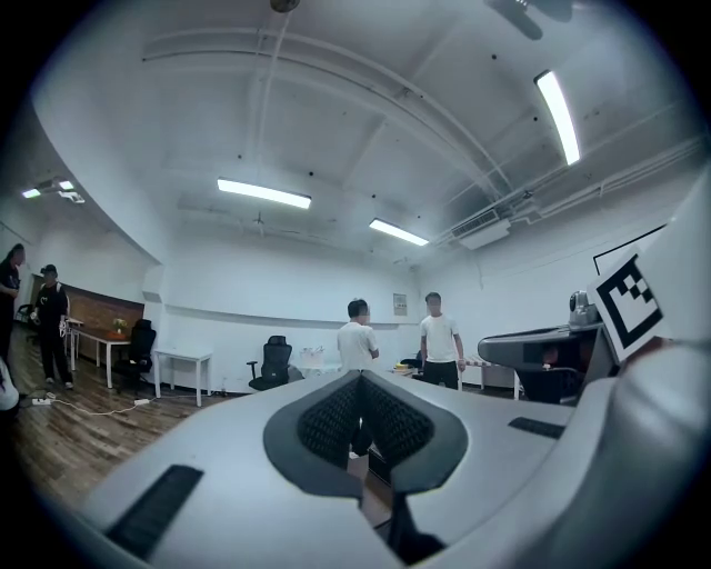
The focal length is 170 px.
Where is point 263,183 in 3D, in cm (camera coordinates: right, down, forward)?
(-163.8, -174.6, 241.5)

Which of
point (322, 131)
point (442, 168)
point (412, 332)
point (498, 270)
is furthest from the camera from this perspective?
point (412, 332)

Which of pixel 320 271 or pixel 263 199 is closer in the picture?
pixel 263 199

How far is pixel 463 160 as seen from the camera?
1.895 m

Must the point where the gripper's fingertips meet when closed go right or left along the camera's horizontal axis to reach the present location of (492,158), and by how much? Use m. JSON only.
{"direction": "right", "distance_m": 2.162}

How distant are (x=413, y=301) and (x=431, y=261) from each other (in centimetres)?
130.6

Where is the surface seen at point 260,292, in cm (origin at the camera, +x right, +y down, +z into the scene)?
(-197.0, 15.3, 308.4)

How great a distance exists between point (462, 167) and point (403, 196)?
3.756 ft

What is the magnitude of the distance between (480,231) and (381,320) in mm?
3014

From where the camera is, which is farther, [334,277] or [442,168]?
[334,277]

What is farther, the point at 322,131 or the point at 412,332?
the point at 412,332

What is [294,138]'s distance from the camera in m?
1.787

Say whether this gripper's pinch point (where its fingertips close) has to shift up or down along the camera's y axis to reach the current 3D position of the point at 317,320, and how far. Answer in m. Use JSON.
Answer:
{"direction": "down", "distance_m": 0.706}

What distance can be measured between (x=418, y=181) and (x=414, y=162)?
0.393 metres

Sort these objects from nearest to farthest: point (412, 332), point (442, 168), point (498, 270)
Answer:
1. point (442, 168)
2. point (498, 270)
3. point (412, 332)

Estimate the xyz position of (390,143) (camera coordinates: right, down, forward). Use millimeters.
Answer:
(440, -1990, 1939)

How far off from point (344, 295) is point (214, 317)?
2775 mm

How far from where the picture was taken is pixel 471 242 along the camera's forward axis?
10.279 ft

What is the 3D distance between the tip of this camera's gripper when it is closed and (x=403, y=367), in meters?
2.630

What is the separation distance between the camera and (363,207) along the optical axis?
3.136 metres

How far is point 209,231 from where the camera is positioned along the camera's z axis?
2.776 metres

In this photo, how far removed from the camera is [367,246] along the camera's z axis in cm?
437.0

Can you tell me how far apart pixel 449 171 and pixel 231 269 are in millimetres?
4377

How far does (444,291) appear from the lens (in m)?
4.193

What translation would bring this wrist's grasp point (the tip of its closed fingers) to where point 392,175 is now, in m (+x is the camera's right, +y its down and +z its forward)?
(0.544, -1.870, 2.347)

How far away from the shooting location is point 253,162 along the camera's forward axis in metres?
1.996

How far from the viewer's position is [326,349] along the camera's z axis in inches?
136.02
